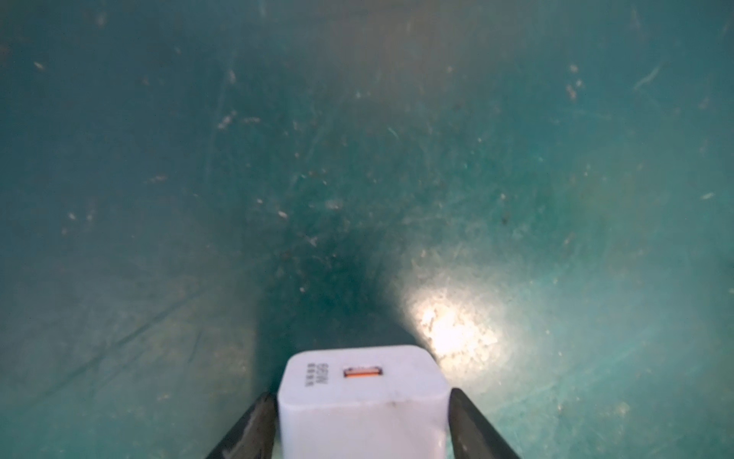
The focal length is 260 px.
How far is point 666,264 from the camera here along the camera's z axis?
0.10 meters

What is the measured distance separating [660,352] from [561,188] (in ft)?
0.27

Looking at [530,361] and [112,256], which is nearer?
[112,256]

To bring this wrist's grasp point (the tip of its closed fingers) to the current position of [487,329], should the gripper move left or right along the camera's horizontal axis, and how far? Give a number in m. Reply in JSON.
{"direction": "right", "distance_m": 0.049}

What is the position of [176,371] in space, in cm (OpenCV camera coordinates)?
(-6.6, 4.1, 9.1)

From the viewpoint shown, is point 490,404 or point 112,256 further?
point 490,404

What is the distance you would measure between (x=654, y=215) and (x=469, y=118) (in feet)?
0.27

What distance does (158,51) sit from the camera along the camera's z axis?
7.6cm

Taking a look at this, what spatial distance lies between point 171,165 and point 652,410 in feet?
0.70

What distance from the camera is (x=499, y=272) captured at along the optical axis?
9.6cm

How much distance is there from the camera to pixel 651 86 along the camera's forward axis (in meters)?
0.09

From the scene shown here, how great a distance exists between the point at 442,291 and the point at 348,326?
1.45 inches

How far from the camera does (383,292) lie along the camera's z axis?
9.3 centimetres

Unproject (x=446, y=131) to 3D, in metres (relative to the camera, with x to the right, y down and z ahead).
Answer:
(0.028, -0.037, 0.086)

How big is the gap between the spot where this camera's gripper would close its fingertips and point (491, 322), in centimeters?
5.6

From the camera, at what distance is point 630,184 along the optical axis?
0.312 feet

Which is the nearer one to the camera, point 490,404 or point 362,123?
point 362,123

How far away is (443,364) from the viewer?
3.93 inches

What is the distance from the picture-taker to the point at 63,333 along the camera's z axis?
0.09 m

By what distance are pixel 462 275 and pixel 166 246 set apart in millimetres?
102

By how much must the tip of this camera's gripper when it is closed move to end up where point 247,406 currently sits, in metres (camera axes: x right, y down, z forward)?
(-0.043, 0.004, 0.001)

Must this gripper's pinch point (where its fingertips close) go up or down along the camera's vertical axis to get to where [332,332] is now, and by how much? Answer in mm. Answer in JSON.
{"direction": "up", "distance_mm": 22}

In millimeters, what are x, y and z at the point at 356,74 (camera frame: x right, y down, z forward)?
(-2, -52, 81)

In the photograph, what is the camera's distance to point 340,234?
0.09m
